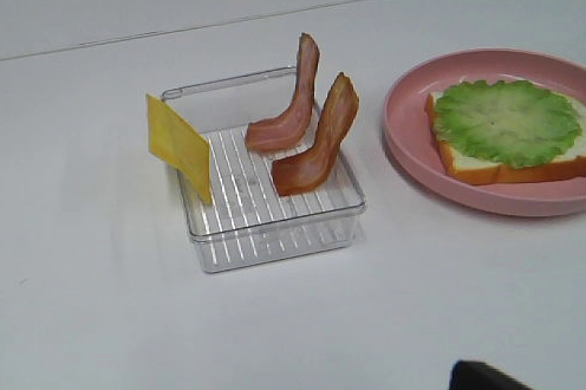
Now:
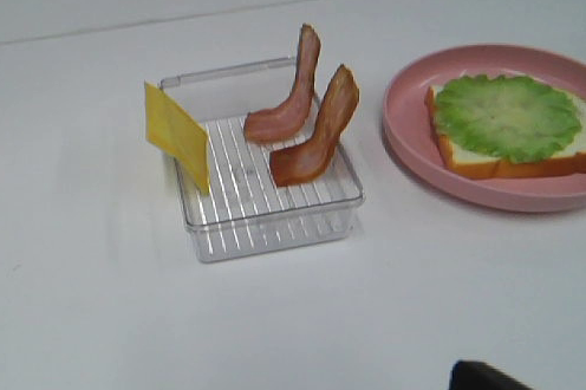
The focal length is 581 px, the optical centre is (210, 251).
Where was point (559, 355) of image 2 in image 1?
[563, 359]
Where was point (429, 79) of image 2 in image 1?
[429, 86]
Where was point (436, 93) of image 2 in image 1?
[436, 100]
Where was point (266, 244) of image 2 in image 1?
[269, 253]
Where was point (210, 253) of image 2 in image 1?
[215, 263]
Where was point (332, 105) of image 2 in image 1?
[332, 114]
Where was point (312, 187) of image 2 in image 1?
[314, 195]
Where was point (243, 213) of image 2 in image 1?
[247, 223]
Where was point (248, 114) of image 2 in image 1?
[250, 124]
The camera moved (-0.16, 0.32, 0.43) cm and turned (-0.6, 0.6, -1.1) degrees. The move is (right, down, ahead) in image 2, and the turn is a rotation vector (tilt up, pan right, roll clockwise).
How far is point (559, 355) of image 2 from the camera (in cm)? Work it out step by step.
In image 1: (563, 359)
Lens distortion: small
With the camera's turn undone = (563, 359) rotated by (0.6, -0.6, 1.1) degrees = (552, 359)
Parallax in x = 552 - 559 = -7 px, too small to triangulate
Estimated depth ≈ 38.5 cm
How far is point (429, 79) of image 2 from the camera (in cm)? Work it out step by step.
In image 1: (429, 86)
Lens distortion: small
With the camera's turn undone = (429, 86) rotated by (0.6, -0.6, 1.1) degrees = (426, 84)
Parallax in y = 84 - 79 = 5 px, too small to triangulate
Estimated depth ≈ 56.3 cm
